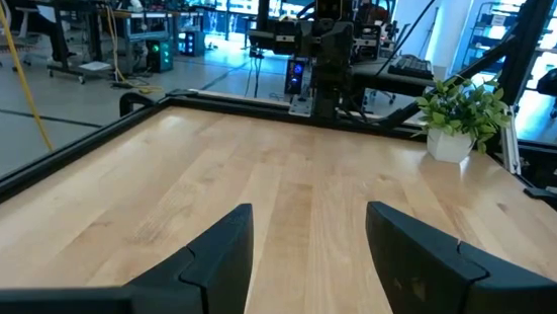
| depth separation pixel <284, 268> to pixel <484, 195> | 194 mm. |
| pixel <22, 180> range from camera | 392 mm. |
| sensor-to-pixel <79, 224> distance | 347 mm. |
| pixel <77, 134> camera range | 2653 mm. |
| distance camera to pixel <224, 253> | 71 mm. |
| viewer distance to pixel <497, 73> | 640 mm. |
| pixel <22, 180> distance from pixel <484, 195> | 648 mm. |
